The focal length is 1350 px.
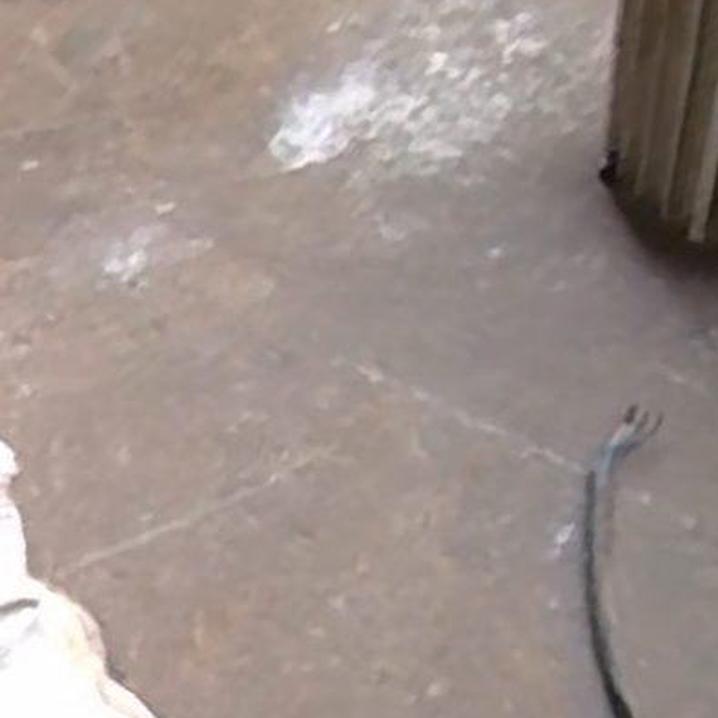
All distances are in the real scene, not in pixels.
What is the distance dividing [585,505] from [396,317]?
11.8 centimetres

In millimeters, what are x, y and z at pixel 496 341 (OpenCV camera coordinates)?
(56, -7, 551)

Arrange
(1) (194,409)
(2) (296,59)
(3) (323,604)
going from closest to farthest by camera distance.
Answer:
1. (3) (323,604)
2. (1) (194,409)
3. (2) (296,59)

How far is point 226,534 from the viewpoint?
1.650 ft

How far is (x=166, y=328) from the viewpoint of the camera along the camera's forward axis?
1.848ft

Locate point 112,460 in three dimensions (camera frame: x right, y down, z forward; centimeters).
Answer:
(-9.2, 3.7, 51.9)

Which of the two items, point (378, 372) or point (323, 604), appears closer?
point (323, 604)

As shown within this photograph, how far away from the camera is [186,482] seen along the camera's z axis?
0.516 meters

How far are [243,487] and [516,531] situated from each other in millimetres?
103

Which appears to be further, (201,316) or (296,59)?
(296,59)

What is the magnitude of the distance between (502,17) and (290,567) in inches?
13.03

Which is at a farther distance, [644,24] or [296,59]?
[296,59]

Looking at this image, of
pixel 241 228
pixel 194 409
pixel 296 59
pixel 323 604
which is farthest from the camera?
pixel 296 59

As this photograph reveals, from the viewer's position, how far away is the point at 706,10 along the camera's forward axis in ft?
1.589

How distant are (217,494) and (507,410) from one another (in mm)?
115

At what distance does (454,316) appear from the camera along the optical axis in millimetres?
562

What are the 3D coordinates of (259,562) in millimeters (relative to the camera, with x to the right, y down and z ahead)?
(-35, 72, 496)

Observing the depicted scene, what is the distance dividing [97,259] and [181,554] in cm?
15.3

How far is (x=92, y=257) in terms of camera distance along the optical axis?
0.589 meters

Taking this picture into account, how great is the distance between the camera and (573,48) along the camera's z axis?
0.656 meters

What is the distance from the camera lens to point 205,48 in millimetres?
684

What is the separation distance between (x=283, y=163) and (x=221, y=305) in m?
0.091

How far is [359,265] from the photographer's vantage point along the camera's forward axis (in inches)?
22.85
